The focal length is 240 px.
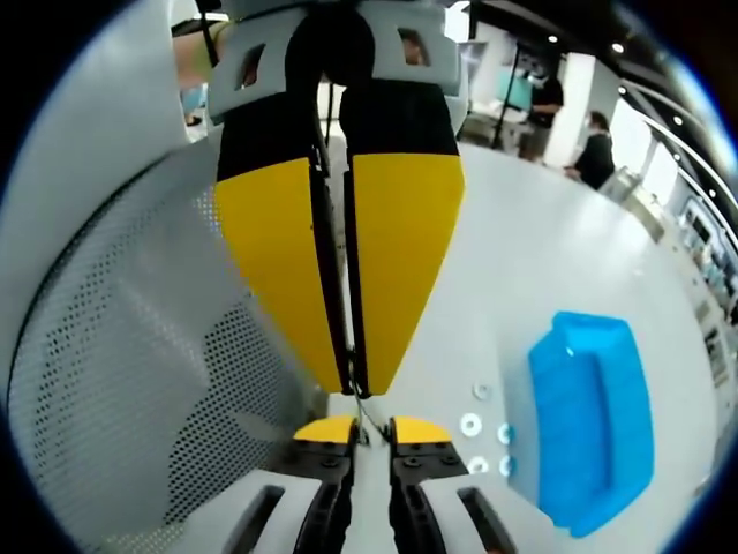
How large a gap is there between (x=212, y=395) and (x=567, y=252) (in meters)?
0.452

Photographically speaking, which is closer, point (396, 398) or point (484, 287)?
point (396, 398)

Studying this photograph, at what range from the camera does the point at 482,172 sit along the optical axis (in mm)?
415

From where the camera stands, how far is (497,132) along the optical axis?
1293 mm

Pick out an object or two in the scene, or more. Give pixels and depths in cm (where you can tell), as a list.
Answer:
- matte white table (519, 255): 25.9 cm
- blue rectangular plastic container (582, 417)

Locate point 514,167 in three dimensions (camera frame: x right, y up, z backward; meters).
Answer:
(0.360, 0.320, -0.479)

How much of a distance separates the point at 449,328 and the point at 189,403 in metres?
0.204

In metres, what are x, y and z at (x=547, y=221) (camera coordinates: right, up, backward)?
(0.300, 0.127, -0.327)

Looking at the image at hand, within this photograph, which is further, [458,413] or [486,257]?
[486,257]

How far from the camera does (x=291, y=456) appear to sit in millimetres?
65

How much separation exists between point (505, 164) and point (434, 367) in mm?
569

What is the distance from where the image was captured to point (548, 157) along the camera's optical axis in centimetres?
234.5

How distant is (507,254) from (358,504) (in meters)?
0.290

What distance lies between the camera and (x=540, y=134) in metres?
1.438

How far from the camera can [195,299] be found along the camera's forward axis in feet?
0.438

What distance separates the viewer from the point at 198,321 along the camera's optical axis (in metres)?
0.135

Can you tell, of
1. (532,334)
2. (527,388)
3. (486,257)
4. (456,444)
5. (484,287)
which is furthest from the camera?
(486,257)

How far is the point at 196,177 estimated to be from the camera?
0.119m
